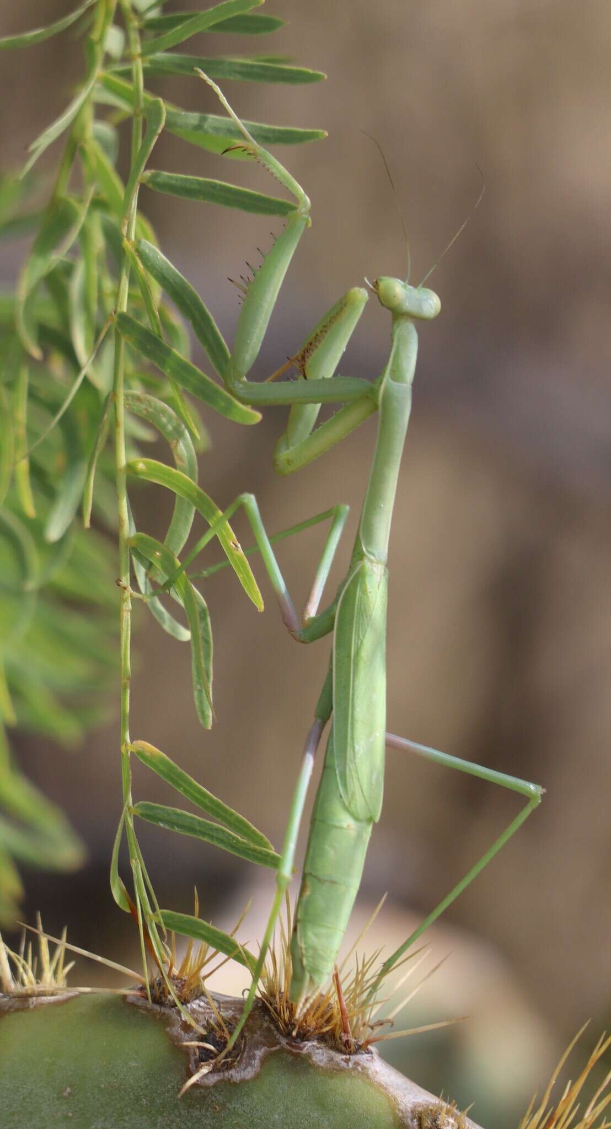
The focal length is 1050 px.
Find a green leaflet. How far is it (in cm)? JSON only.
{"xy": [210, 123], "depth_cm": 8.2}
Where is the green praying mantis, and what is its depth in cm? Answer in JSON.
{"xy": [355, 594], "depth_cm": 9.8}
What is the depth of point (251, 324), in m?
0.09
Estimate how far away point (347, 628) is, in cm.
9.7
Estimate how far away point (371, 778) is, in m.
0.10
